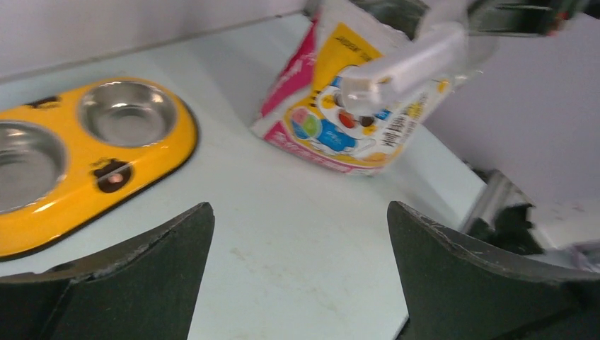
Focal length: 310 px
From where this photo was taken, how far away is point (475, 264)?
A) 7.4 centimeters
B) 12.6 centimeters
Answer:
A
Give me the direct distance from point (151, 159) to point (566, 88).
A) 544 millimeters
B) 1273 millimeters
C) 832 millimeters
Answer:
C
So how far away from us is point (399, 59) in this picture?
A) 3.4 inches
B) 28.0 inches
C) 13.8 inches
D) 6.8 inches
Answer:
D
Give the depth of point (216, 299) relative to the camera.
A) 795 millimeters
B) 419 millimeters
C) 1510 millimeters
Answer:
B
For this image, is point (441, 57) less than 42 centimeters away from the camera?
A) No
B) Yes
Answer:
B
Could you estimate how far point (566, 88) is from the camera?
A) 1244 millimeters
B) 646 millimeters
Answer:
B
